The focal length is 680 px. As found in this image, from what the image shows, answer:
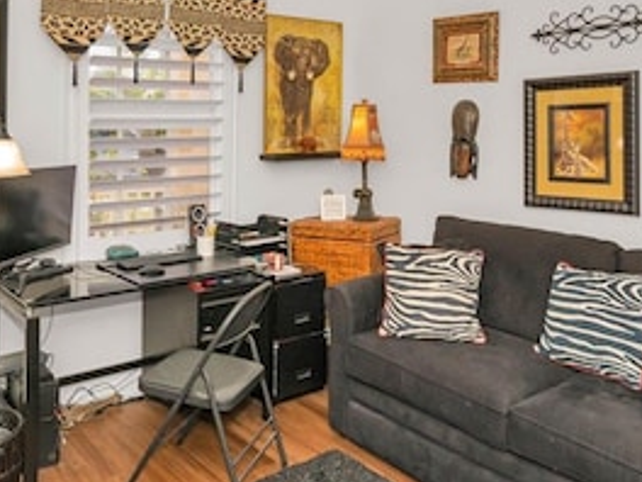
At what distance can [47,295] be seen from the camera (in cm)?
278

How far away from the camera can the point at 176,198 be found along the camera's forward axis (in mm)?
3856

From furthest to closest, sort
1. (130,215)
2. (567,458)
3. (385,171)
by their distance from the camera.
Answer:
(385,171) > (130,215) > (567,458)

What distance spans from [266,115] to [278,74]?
28 cm

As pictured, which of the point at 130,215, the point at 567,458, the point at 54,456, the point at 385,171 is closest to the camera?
the point at 567,458

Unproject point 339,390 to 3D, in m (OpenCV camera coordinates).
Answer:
(0.07, 0.71, 3.38)

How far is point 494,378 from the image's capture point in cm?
278

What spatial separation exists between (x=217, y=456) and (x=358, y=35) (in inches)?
112

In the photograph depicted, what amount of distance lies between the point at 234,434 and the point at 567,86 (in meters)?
2.42

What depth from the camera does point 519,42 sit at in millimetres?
3729

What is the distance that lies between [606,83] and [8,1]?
2.92 meters

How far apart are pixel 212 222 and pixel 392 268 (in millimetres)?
1168

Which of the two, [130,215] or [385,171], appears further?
[385,171]

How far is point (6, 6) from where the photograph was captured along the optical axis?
3.06m

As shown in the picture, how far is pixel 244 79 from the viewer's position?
4.03m

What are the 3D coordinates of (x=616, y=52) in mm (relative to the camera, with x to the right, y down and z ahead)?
(1409, -921, 3354)

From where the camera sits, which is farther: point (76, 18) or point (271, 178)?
point (271, 178)

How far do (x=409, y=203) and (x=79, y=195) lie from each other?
80.2 inches

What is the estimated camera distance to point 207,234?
3.80 meters

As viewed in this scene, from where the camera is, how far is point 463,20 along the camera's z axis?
155 inches

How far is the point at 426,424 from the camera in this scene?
116 inches

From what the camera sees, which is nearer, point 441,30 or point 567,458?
point 567,458

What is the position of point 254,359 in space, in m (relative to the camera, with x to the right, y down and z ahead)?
(-0.36, 0.59, 3.52)
